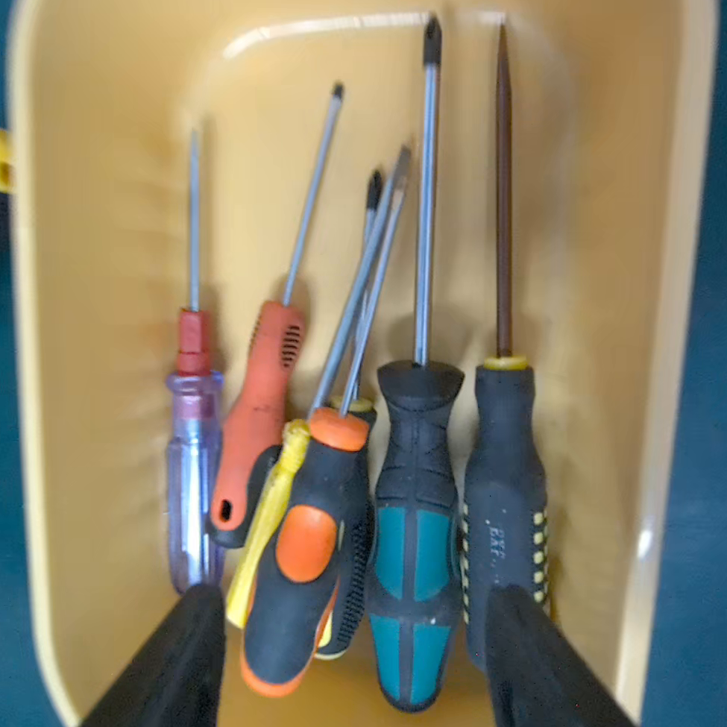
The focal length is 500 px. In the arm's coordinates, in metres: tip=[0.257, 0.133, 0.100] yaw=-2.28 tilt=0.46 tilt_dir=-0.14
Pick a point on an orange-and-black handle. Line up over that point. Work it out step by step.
Orange-and-black handle: at (296, 581)
Going straight down, the gripper lands at: (404, 486)
Error right in the picture ≈ -0.030 m
Error up in the picture ≈ -0.026 m
Picture right, in the arm's axes = (cos(yaw), sin(yaw)) = (cos(-2.28), sin(-2.28)) = (-0.651, -0.759)
Picture up, in the arm's axes = (-sin(yaw), cos(yaw)) = (0.759, -0.651)
Move = error right × picture right + error up × picture up = -0.030 × (-0.651, -0.759) + (-0.026) × (0.759, -0.651) = (0.000, 0.040) m
New position = tip + move = (0.257, 0.133) + (0.000, 0.040) = (0.257, 0.173) m
Length of the move = √(0.000² + 0.040²) = 0.040 m
Lined up already (within 0.02 m)? 0.040 ≥ 0.02, so no
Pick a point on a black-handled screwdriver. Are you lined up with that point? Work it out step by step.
Black-handled screwdriver: at (505, 485)
Going straight down, the gripper lands at: (404, 486)
Error right in the picture ≈ 0.031 m
Error up in the picture ≈ 0.002 m
Picture right, in the arm's axes = (cos(yaw), sin(yaw)) = (cos(-2.28), sin(-2.28)) = (-0.651, -0.759)
Picture up, in the arm's axes = (-sin(yaw), cos(yaw)) = (0.759, -0.651)
Move = error right × picture right + error up × picture up = 0.031 × (-0.651, -0.759) + 0.002 × (0.759, -0.651) = (-0.019, -0.025) m
New position = tip + move = (0.257, 0.133) + (-0.019, -0.025) = (0.238, 0.108) m
Length of the move = √((-0.019)² + (-0.025)²) = 0.031 m
Lined up (within 0.02 m)? 0.031 ≥ 0.02, so no
